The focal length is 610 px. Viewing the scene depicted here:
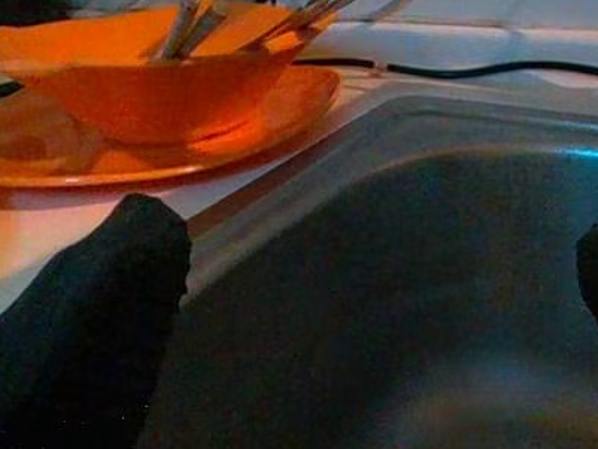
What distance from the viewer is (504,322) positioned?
0.356 metres

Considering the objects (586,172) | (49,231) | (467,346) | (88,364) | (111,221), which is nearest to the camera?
(88,364)

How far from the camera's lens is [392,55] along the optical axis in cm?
44.8

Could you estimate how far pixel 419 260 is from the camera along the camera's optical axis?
13.16 inches

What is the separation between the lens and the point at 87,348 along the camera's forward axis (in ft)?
0.228

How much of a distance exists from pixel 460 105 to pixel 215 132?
6.04 inches

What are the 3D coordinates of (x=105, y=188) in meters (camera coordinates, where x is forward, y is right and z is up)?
(0.307, -0.096, 0.018)

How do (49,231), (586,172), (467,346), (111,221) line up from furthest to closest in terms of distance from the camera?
(467,346) > (586,172) > (49,231) > (111,221)

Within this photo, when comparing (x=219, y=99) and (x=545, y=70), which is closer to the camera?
(x=219, y=99)

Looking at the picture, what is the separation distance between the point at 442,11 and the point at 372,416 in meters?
0.284

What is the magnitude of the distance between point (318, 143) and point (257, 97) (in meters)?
0.045

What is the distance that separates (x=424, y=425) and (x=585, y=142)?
7.42 inches

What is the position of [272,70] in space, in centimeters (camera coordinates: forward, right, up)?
(32.0, -1.4, 8.2)

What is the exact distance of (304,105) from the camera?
359 mm

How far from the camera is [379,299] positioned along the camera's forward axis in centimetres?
32.6

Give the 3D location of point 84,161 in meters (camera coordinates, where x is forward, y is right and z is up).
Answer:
(0.334, -0.116, 0.034)

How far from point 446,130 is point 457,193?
4.2cm

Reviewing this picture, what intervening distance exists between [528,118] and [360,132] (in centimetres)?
10.0

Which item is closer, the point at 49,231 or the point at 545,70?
the point at 49,231

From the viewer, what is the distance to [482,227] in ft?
1.103

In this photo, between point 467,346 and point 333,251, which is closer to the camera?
point 333,251

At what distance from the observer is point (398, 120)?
0.362 metres

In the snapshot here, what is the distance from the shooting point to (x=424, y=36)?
43.3 centimetres
